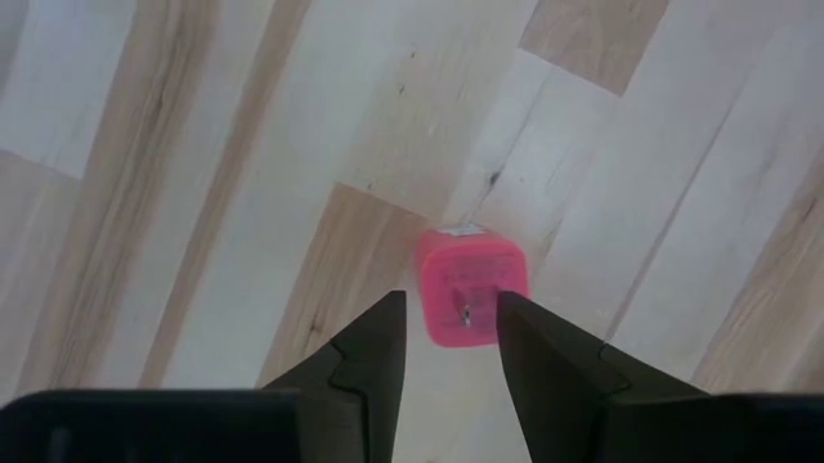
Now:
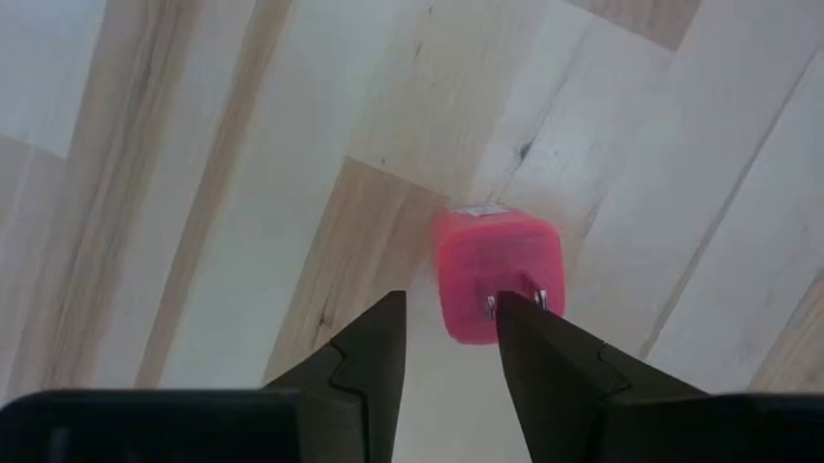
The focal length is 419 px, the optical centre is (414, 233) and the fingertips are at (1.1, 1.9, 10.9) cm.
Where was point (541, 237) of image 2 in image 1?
[506, 255]
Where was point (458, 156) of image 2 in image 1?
[436, 182]
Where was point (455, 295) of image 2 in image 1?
[436, 304]
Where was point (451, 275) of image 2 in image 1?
[433, 286]
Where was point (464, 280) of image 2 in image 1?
[444, 291]
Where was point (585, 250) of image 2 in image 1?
[547, 263]
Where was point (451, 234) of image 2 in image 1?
[432, 251]
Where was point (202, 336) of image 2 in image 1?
[204, 339]
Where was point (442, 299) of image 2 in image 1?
[424, 307]
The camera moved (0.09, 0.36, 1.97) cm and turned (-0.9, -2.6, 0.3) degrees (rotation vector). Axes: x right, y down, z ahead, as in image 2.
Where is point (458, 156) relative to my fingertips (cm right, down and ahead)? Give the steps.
In image 1: (436, 182)
Lens distortion: small
Corrected for the turn = (436, 182) rotated by (0.9, 2.6, -0.3) degrees = (455, 175)
Disparity in y = 175 - 156 = 19 px
Pixels from centre = 175 - 233 = -58 px
Depth = (focal length × move down - pixels from centre × move ahead) / disparity = (419 × 0.36 - (-58) × 1.97) / 19 = (150.84 - (-114.26)) / 19 = 265.1 / 19 = 14.0 cm
Right of the camera = (x - centre x) × depth / focal length = (458 - 414) × 14.0 / 419 = 1.5 cm
Down from the camera = (y - centre y) × depth / focal length = (156 - 233) × 14.0 / 419 = -2.6 cm
Offset = (right, down, depth) - fingertips = (1.5, -2.6, 14.0) - (1.1, 1.9, 10.9) = (0.4, -4.5, 3.1) cm
If I closed now, would that point be between the fingertips? no
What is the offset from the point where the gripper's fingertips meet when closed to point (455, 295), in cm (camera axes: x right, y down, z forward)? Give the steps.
In image 1: (436, 304)
Lens distortion: small
Corrected for the turn = (436, 304) rotated by (0.9, 2.6, -0.3) degrees = (455, 297)
Disparity in y = 297 - 295 = 2 px, too small to triangulate
Depth by eye ≈ 11.1 cm
Right of the camera = (x - centre x) × depth / focal length = (455 - 414) × 11.1 / 419 = 1.1 cm
Down from the camera = (y - centre y) × depth / focal length = (295 - 233) × 11.1 / 419 = 1.6 cm
Offset = (right, down, depth) - fingertips = (1.1, 1.6, 11.1) - (1.1, 1.9, 10.9) = (0.0, -0.3, 0.2) cm
If I closed now, would that point be between the fingertips? yes
